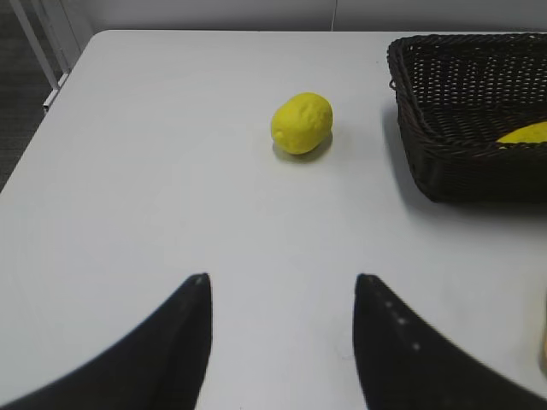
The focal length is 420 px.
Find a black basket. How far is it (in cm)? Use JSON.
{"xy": [467, 90], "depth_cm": 50.5}
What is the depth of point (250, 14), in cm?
68.7
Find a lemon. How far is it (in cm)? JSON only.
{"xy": [302, 121], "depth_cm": 44.2}
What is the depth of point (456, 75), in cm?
49.8
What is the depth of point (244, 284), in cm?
37.4
